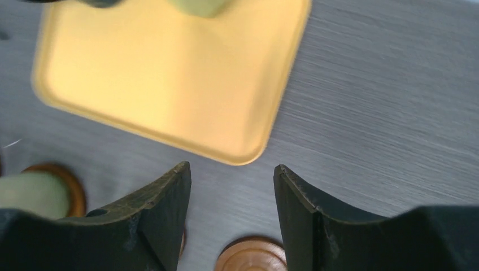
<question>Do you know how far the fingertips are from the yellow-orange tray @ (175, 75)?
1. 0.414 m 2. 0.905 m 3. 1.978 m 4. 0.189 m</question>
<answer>4</answer>
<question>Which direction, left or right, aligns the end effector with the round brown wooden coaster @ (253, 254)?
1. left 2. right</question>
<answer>2</answer>
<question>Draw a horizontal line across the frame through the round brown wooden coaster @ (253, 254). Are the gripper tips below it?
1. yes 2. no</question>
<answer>2</answer>
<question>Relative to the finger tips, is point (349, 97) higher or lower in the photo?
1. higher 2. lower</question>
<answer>1</answer>
